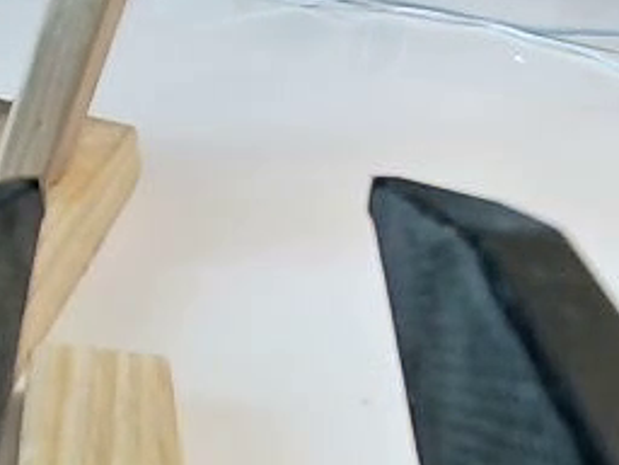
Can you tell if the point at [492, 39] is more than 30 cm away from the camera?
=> yep
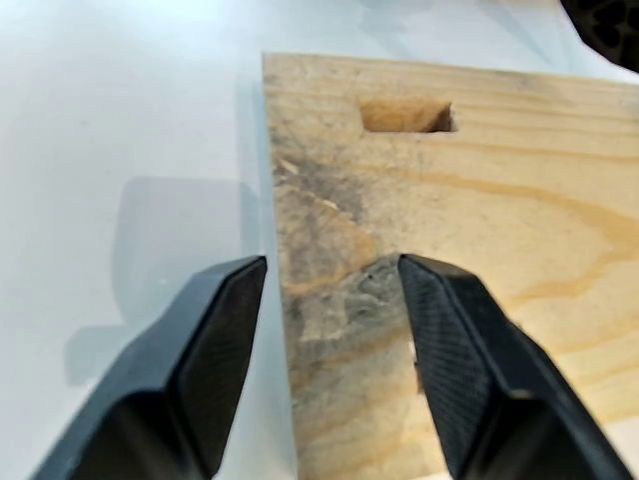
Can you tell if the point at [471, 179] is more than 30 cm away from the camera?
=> nope
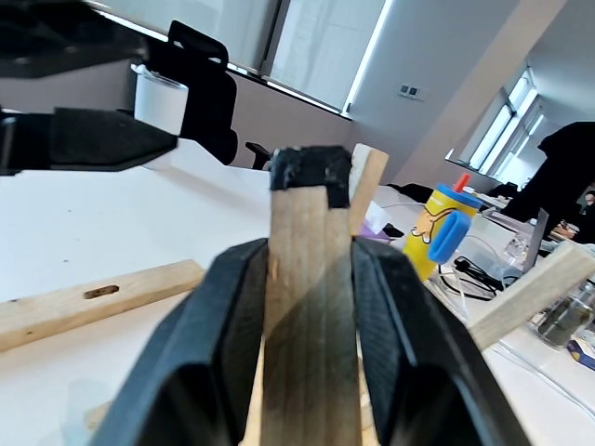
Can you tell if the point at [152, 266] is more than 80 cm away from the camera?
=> nope
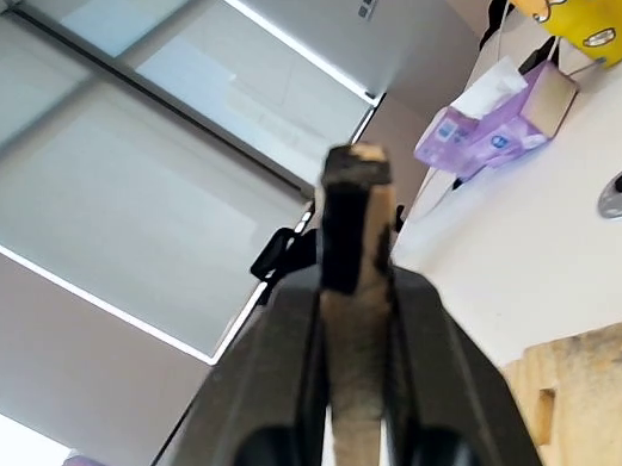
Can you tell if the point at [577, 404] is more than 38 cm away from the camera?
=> nope
